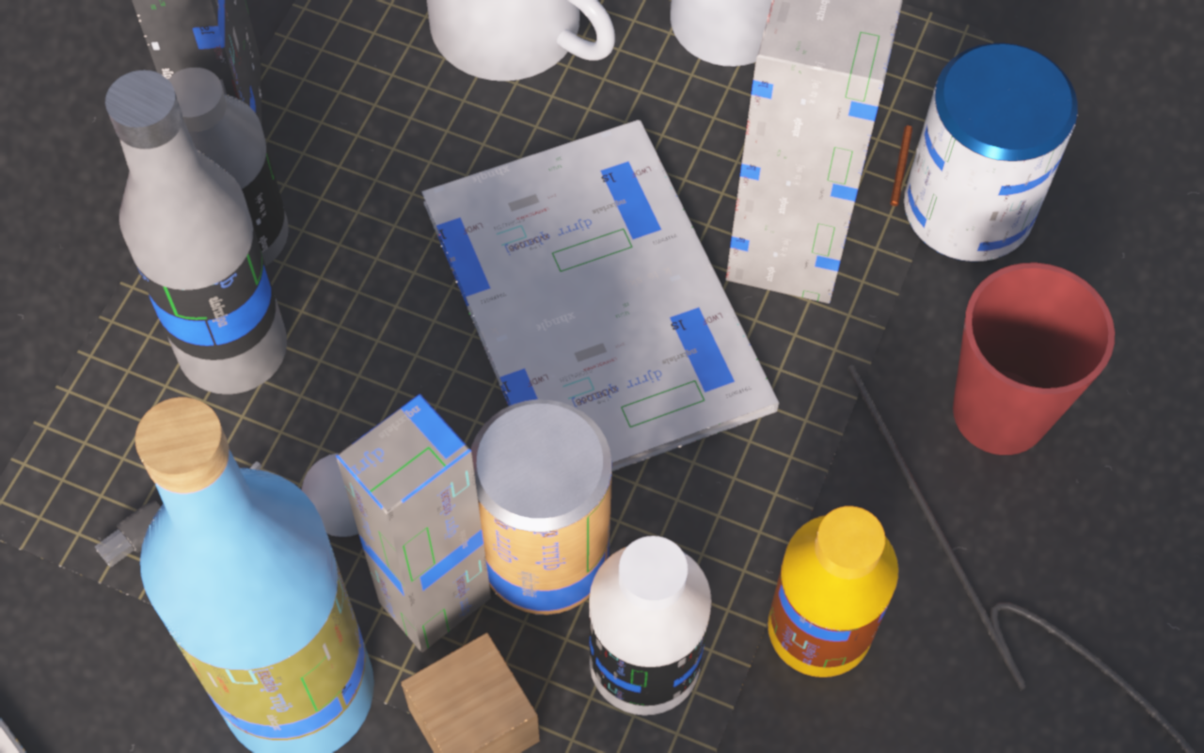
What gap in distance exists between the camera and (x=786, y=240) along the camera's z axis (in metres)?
0.972

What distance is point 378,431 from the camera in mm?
779

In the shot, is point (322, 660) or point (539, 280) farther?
point (539, 280)

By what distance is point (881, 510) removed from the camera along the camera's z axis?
96.6 cm

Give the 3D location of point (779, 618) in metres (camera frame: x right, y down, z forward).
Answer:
(0.087, 0.118, 0.897)

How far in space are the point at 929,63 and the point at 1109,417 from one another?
245mm

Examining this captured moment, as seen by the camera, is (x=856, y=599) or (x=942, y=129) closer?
(x=856, y=599)

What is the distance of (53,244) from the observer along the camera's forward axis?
103.5 cm

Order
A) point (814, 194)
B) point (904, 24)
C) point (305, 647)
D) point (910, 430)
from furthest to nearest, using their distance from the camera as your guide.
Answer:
point (904, 24) > point (910, 430) > point (814, 194) > point (305, 647)

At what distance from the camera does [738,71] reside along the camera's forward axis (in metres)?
1.089

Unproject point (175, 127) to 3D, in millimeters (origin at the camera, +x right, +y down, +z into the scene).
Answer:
(-187, -109, 807)

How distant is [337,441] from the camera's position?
98.0 cm

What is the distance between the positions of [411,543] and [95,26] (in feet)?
1.525

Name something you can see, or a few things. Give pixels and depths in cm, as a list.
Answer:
- bottle [648,626]: 82.2 cm
- box [808,140]: 88.8 cm

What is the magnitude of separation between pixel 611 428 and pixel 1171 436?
0.987 feet

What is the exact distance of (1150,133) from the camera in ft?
3.523

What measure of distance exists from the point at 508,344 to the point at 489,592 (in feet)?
0.463

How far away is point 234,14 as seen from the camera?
0.991 m
